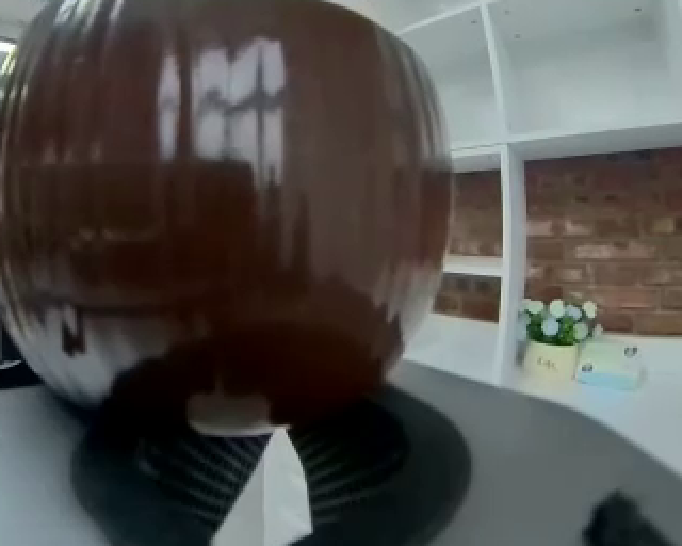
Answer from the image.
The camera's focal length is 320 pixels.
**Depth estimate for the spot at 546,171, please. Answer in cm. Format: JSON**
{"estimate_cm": 80.8}

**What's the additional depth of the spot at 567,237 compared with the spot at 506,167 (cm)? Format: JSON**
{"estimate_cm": 20.0}

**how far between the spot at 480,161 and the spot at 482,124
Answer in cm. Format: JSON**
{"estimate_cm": 20.6}

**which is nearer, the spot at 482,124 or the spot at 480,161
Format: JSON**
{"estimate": "spot at 480,161"}

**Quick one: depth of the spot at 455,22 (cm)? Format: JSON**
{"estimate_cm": 61.9}

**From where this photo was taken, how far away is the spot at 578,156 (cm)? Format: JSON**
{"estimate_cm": 74.8}

